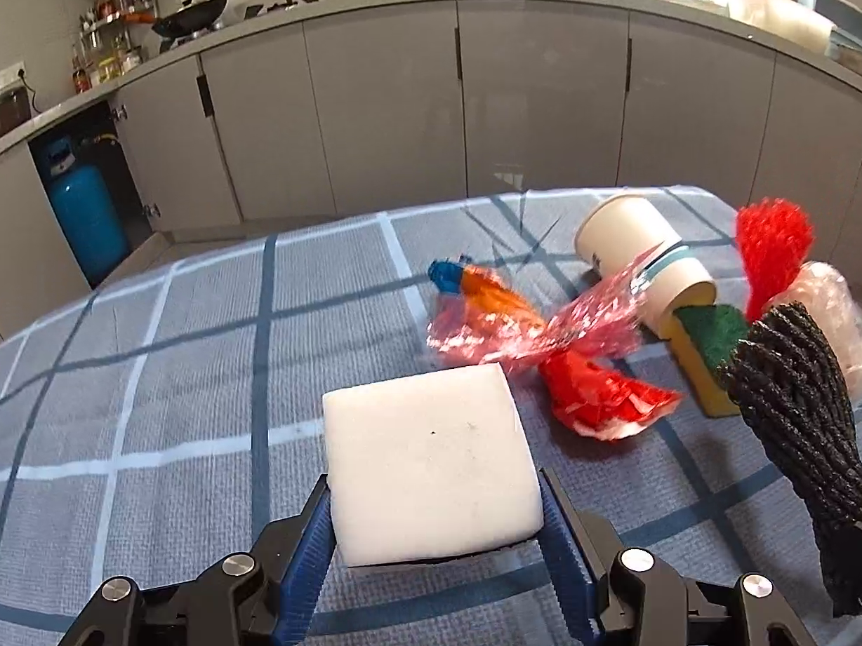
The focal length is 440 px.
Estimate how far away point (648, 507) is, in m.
0.176
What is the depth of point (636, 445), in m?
0.200
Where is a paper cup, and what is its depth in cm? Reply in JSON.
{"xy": [626, 226], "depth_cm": 24.8}
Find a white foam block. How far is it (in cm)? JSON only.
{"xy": [431, 467], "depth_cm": 11.3}
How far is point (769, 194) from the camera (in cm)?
90.5
